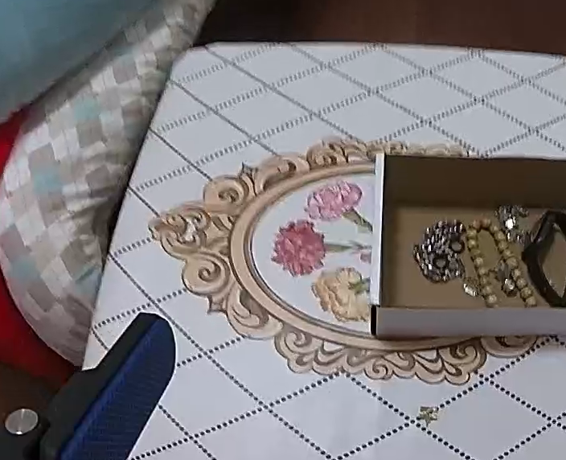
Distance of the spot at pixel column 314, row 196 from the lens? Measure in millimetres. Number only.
419
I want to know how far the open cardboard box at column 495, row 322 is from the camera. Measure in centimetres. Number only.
30.8
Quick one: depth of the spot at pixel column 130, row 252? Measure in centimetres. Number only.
42.0
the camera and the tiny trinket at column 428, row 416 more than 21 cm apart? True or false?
true
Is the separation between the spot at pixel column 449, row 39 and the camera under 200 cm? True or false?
true
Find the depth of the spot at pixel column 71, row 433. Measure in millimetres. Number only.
76
